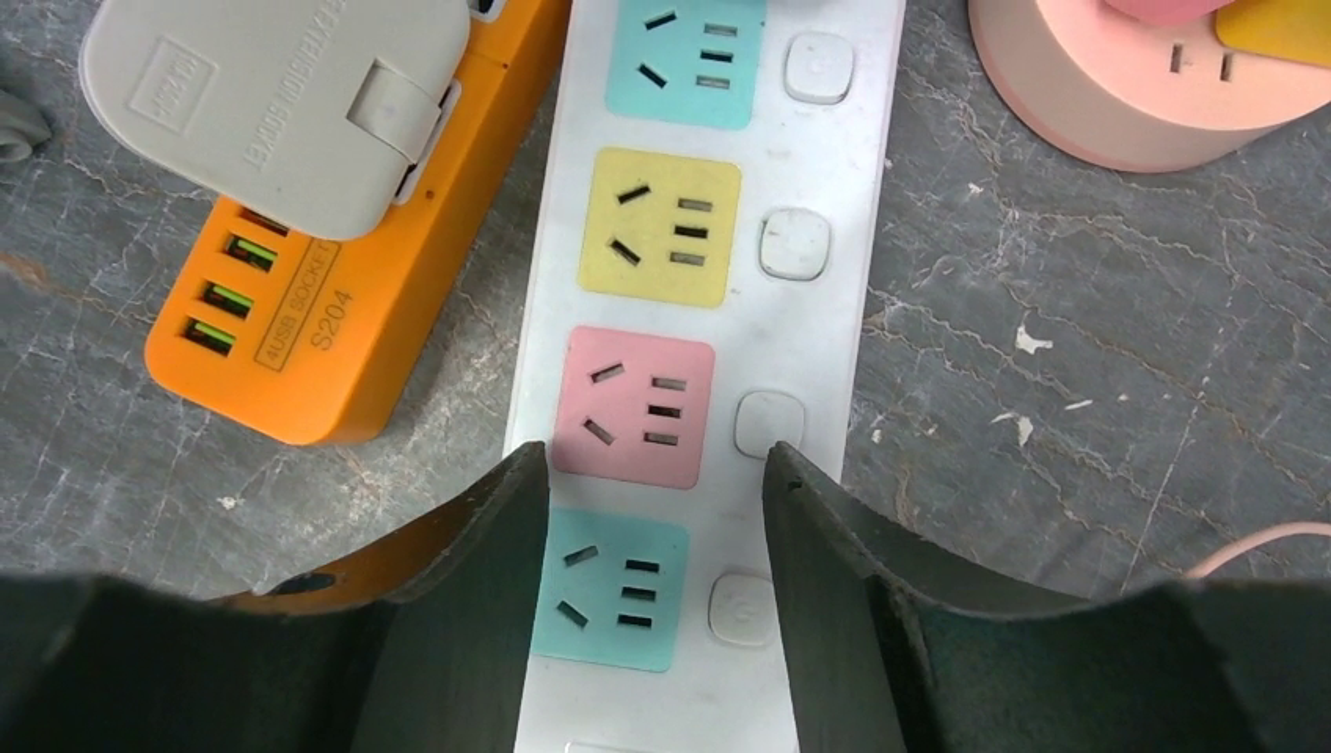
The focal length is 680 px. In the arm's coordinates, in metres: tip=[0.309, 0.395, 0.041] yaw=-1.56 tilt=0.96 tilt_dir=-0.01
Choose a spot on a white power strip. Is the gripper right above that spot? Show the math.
White power strip: pixel (708, 204)
Going straight down, the gripper lands at: (654, 454)
Offset right in the picture ~ 0.012 m
Offset up in the picture ~ 0.057 m
Picture right, in the arm's axes = (cos(yaw), sin(yaw)) = (cos(-1.56), sin(-1.56)) = (0.011, -1.000)
Picture up, in the arm's axes = (-sin(yaw), cos(yaw)) = (1.000, 0.011)
Move = offset right * picture right + offset up * picture up = 0.012 * (0.011, -1.000) + 0.057 * (1.000, 0.011) = (0.057, -0.011) m
New position = tip + move = (0.309, 0.395) + (0.057, -0.011) = (0.366, 0.384) m
Distance to move = sqrt(0.057**2 + (-0.011)**2) = 0.058 m
Lined up (within 0.02 m)? 0.058 >= 0.02, so no
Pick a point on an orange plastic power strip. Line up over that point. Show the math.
Orange plastic power strip: pixel (297, 314)
Going straight down, the gripper lands at: (654, 454)
Offset right in the picture ~ -0.084 m
Offset up in the picture ~ 0.032 m
Picture right, in the arm's axes = (cos(yaw), sin(yaw)) = (cos(-1.56), sin(-1.56)) = (0.011, -1.000)
Picture up, in the arm's axes = (-sin(yaw), cos(yaw)) = (1.000, 0.011)
Move = offset right * picture right + offset up * picture up = -0.084 * (0.011, -1.000) + 0.032 * (1.000, 0.011) = (0.031, 0.084) m
New position = tip + move = (0.309, 0.395) + (0.031, 0.084) = (0.340, 0.479) m
Distance to move = sqrt(0.031**2 + 0.084**2) = 0.090 m
Already lined up (within 0.02 m)? 0.090 >= 0.02, so no
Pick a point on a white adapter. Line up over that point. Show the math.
White adapter: pixel (275, 98)
Going straight down, the gripper lands at: (654, 454)
Offset right in the picture ~ -0.074 m
Offset up in the picture ~ 0.069 m
Picture right, in the arm's axes = (cos(yaw), sin(yaw)) = (cos(-1.56), sin(-1.56)) = (0.011, -1.000)
Picture up, in the arm's axes = (-sin(yaw), cos(yaw)) = (1.000, 0.011)
Move = offset right * picture right + offset up * picture up = -0.074 * (0.011, -1.000) + 0.069 * (1.000, 0.011) = (0.068, 0.075) m
New position = tip + move = (0.309, 0.395) + (0.068, 0.075) = (0.377, 0.470) m
Distance to move = sqrt(0.068**2 + 0.075**2) = 0.101 m
Already lined up (within 0.02 m)? 0.101 >= 0.02, so no
